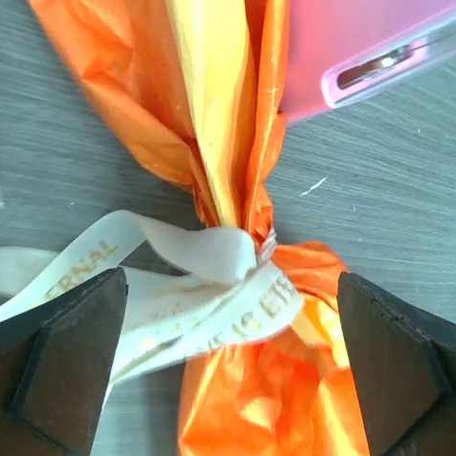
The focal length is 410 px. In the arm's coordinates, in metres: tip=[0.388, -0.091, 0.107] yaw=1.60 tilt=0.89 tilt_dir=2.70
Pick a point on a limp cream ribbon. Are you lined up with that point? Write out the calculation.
Limp cream ribbon: at (233, 303)
Going straight down, the gripper lands at: (181, 259)
Gap right in the picture ≈ 0.011 m
Gap up in the picture ≈ -0.014 m
Picture right, in the arm's axes = (cos(yaw), sin(yaw)) = (cos(1.60), sin(1.60)) = (-0.029, 1.000)
Picture up, in the arm's axes = (-sin(yaw), cos(yaw)) = (-1.000, -0.029)
Move = gap right · picture right + gap up · picture up = 0.011 · (-0.029, 1.000) + (-0.014) · (-1.000, -0.029) = (0.014, 0.011) m
New position = tip + move = (0.388, -0.091) + (0.014, 0.011) = (0.402, -0.080) m
Distance to move = √(0.014² + 0.011²) = 0.018 m
Lined up (within 0.02 m)? 0.018 < 0.02, so yes
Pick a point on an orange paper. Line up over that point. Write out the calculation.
Orange paper: at (269, 408)
Going straight down, the gripper lands at: (181, 259)
Gap right in the picture ≈ 0.053 m
Gap up in the picture ≈ -0.091 m
Picture right, in the arm's axes = (cos(yaw), sin(yaw)) = (cos(1.60), sin(1.60)) = (-0.029, 1.000)
Picture up, in the arm's axes = (-sin(yaw), cos(yaw)) = (-1.000, -0.029)
Move = gap right · picture right + gap up · picture up = 0.053 · (-0.029, 1.000) + (-0.091) · (-1.000, -0.029) = (0.089, 0.056) m
New position = tip + move = (0.388, -0.091) + (0.089, 0.056) = (0.477, -0.035) m
Distance to move = √(0.089² + 0.056²) = 0.105 m
Lined up before moving (within 0.02 m)? 0.105 ≥ 0.02, so no
